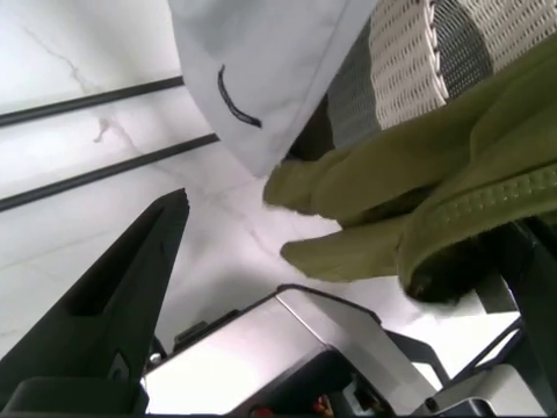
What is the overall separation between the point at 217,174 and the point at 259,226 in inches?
5.38

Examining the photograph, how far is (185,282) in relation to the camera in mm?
691

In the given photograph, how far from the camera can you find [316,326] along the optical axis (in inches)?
20.24

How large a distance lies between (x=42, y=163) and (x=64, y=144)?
49 mm

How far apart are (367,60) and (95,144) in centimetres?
50.6

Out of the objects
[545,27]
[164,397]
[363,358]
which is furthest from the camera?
[545,27]

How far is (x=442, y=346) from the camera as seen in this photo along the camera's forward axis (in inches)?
33.68

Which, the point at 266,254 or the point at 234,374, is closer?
the point at 234,374

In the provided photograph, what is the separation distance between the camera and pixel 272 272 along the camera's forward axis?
2.474ft

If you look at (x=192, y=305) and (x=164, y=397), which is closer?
(x=164, y=397)

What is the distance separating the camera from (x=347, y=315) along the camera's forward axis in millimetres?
536

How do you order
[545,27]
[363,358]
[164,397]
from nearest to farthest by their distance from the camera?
[164,397] < [363,358] < [545,27]

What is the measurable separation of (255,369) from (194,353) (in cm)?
8.1

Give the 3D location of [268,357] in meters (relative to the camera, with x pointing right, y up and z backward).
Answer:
(-0.012, -0.192, -0.487)

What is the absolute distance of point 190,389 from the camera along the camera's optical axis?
445mm

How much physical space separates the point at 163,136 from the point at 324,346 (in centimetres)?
50.8

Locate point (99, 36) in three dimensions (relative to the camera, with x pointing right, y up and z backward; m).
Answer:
(-0.363, 0.350, -0.782)

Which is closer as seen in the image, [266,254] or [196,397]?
[196,397]

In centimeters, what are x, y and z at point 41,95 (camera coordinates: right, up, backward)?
(-42.9, 20.5, -70.3)

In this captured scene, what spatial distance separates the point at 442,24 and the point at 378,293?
2.028 ft

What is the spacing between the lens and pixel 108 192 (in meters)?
0.694

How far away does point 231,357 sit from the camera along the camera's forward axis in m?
0.471

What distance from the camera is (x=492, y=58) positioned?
743 millimetres
